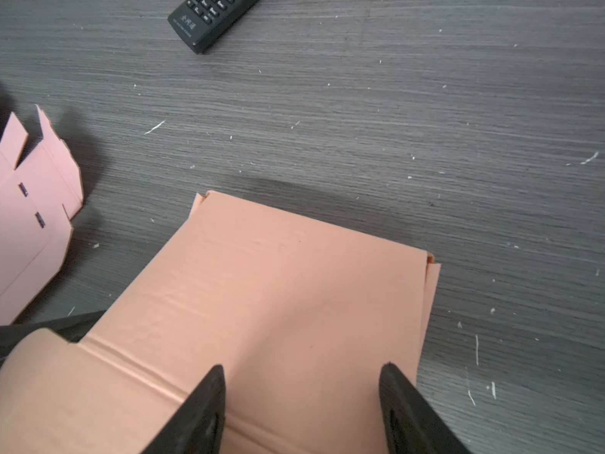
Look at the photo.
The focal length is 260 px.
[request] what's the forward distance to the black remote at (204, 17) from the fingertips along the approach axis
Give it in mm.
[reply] 222 millimetres more.
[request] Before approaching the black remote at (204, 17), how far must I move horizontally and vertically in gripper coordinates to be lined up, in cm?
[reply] Aligning the claw with the black remote at (204, 17) in the end effector's frame takes 8.5 centimetres left and 14.2 centimetres up.
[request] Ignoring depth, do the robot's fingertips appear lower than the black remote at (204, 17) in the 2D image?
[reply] Yes.
